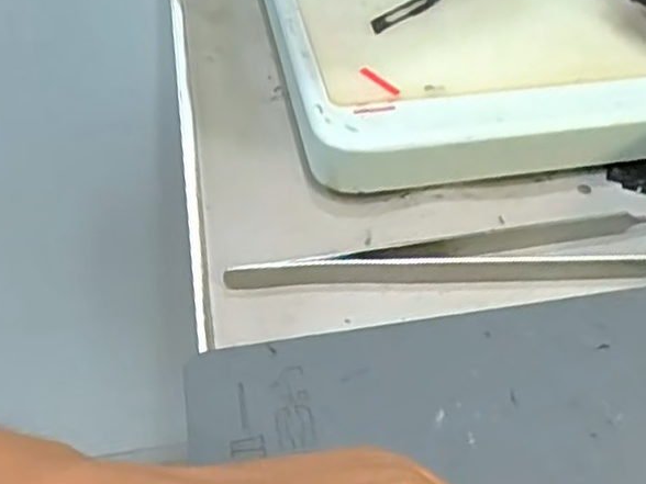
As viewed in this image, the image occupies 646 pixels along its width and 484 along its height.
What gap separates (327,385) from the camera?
0.214 m

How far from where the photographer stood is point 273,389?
8.36 inches

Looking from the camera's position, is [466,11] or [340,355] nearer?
[340,355]

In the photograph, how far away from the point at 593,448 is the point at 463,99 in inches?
4.96

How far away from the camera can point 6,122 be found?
696 mm

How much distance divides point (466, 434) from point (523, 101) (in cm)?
12.5

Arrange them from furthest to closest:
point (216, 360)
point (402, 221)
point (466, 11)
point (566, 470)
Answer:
point (466, 11) → point (402, 221) → point (216, 360) → point (566, 470)

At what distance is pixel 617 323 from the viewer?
226mm

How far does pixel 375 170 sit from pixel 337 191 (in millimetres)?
14

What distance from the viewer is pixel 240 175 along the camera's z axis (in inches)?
11.18

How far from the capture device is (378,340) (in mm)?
225

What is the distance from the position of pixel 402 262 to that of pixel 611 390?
7.0 cm

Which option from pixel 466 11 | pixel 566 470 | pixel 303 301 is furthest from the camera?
pixel 466 11

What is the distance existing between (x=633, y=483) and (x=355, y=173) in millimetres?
126

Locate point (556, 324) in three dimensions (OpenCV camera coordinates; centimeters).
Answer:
(6.7, 2.4, 22.7)

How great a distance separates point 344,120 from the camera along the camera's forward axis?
0.878 ft

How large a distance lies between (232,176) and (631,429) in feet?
0.505

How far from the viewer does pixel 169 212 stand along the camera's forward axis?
75.5cm

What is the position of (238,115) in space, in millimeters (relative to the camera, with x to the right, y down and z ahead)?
(-32, -48, 313)

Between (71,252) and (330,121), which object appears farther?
(71,252)

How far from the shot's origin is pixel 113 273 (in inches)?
31.01

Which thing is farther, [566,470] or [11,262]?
[11,262]

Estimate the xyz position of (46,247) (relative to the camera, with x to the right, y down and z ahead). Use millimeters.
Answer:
(-257, 5, 772)
